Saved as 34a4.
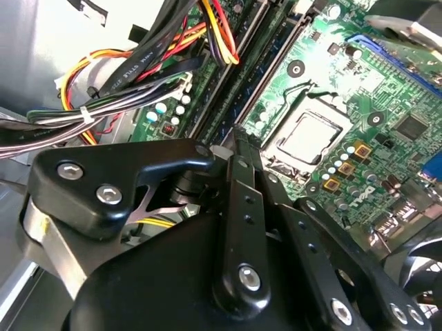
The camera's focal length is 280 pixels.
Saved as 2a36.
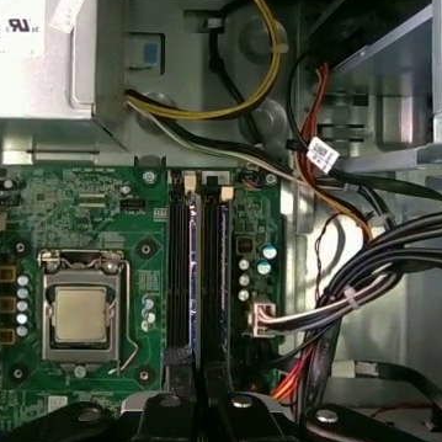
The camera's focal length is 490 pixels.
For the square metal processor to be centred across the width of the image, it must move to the right.
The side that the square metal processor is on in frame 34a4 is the right.
